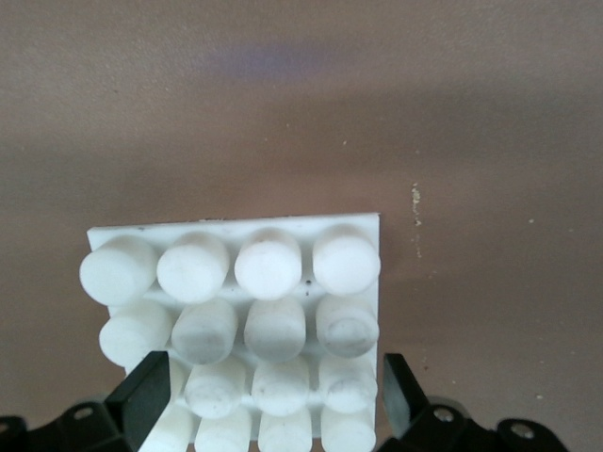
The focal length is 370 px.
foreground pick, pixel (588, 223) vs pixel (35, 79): pixel (35, 79)
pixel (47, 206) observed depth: 16 cm
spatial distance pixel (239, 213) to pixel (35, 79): 10 cm
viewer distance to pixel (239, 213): 16 cm
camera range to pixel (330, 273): 15 cm
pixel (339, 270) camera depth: 15 cm
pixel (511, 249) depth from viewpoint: 17 cm
